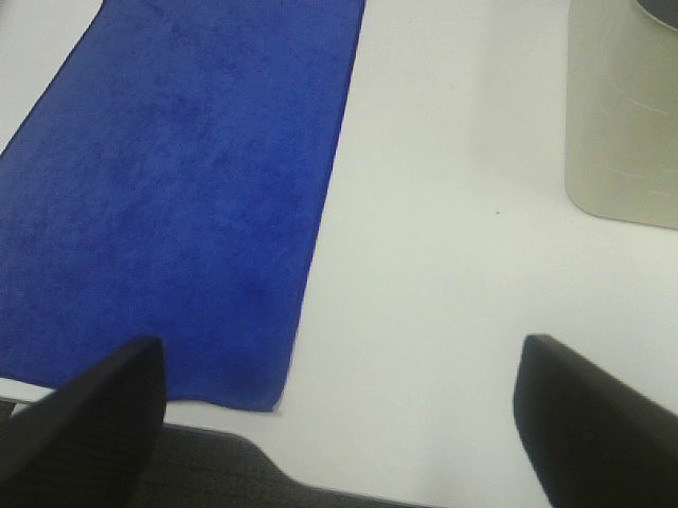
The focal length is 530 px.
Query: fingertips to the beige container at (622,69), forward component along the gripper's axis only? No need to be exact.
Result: approx. 26 cm
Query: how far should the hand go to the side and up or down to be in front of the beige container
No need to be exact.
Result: 19 cm right, 5 cm up
